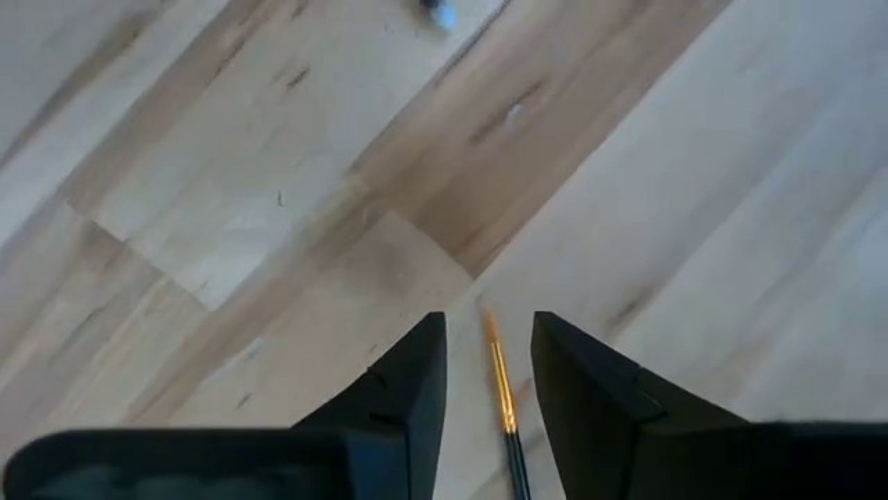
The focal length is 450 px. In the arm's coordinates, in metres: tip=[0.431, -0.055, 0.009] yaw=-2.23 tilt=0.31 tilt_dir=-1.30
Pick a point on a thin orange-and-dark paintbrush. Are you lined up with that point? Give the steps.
Thin orange-and-dark paintbrush: pixel (505, 403)
Going straight down, the gripper lands at: (482, 312)
Gap right in the picture: about 0.007 m
Gap up in the picture: about -0.027 m
Picture right, in the arm's axes = (cos(yaw), sin(yaw)) = (cos(-2.23), sin(-2.23)) = (-0.612, -0.790)
Picture up, in the arm's axes = (-sin(yaw), cos(yaw)) = (0.790, -0.612)
Move = gap right * picture right + gap up * picture up = 0.007 * (-0.612, -0.790) + (-0.027) * (0.790, -0.612) = (-0.026, 0.011) m
Goal = tip + move = (0.431, -0.055) + (-0.026, 0.011) = (0.405, -0.044) m
Distance to move = sqrt((-0.026)^2 + 0.011^2) = 0.028 m
Lined up (within 0.02 m)? 0.028 >= 0.02, so no
